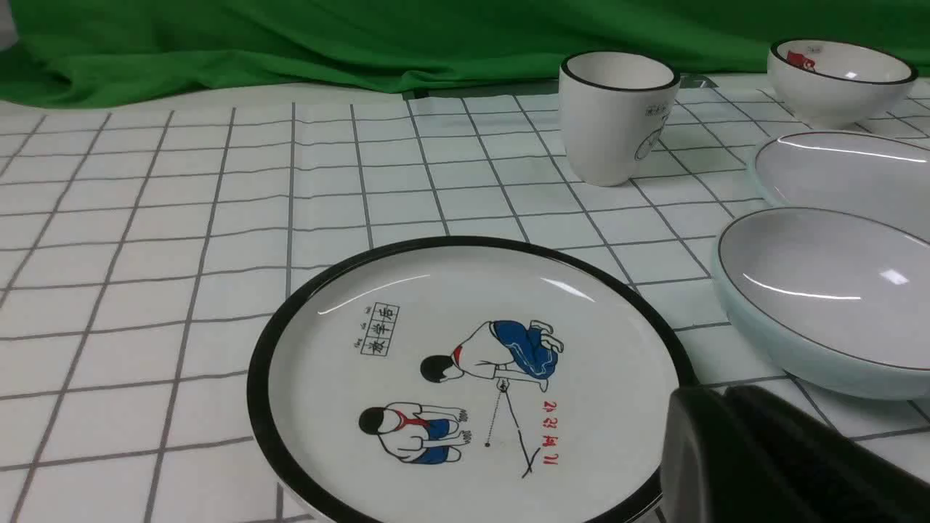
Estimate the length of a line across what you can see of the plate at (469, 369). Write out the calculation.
Actual size ≈ 19.2 cm
Opposite edges: (248, 379), (694, 379)
Apparent size = 694 − 248 = 446 px
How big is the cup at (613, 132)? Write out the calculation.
Actual size ≈ 9.5 cm
Opposite edges: (609, 185), (621, 52)
Apparent size = √((621 − 609)² + (185 − 52)²) = 134 px
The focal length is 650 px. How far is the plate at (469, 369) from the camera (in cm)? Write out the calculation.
Depth = focal length × actual size / apparent size = 650 × 19.2 / 446 = 28.0 cm
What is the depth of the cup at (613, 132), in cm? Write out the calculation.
Depth = focal length × actual size / apparent size = 650 × 9.5 / 134 = 46.1 cm
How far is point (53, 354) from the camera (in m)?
0.312
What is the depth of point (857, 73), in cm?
58.7
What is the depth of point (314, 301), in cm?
32.6
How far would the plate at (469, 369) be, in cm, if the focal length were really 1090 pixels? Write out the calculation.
Depth = focal length × actual size / apparent size = 1090 × 19.2 / 446 = 46.9 cm
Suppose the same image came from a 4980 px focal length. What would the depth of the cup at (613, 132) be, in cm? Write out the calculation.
Depth = focal length × actual size / apparent size = 4980 × 9.5 / 134 = 353.1 cm
